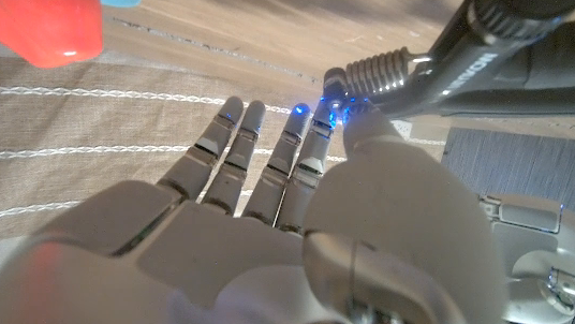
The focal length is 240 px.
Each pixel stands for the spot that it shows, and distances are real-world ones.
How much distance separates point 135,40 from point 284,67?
0.205 meters

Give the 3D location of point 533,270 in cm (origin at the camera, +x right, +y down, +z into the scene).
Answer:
(25.2, 10.4, 26.5)

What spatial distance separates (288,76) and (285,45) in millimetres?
153

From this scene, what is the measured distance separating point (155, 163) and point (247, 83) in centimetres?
26.5

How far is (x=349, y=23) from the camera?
15.7cm

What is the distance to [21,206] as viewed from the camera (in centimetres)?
43.2

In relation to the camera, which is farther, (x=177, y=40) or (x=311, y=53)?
(x=177, y=40)

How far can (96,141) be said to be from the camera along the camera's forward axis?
18.17 inches

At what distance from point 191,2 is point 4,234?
591 millimetres

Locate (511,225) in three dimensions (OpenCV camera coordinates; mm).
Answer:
(237, 63, 273)

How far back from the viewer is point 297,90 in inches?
20.46

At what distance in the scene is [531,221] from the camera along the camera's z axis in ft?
0.859

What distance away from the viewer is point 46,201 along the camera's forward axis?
1.467ft

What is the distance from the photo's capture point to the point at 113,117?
0.466 m

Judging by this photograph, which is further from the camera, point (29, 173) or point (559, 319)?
point (29, 173)

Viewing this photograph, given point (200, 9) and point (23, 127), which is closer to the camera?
point (200, 9)

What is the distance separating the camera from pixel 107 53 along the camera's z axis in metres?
0.439
